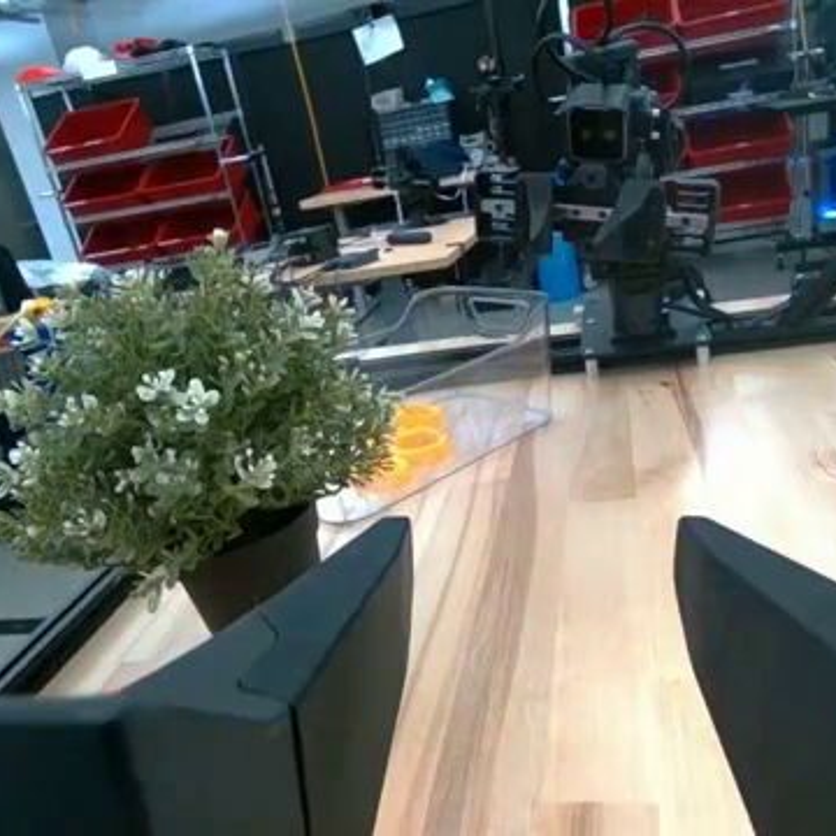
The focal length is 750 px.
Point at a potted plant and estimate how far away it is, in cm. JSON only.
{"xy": [191, 409], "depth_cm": 31.2}
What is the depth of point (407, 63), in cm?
420.4
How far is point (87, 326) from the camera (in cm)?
33.6
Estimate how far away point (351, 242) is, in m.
2.499
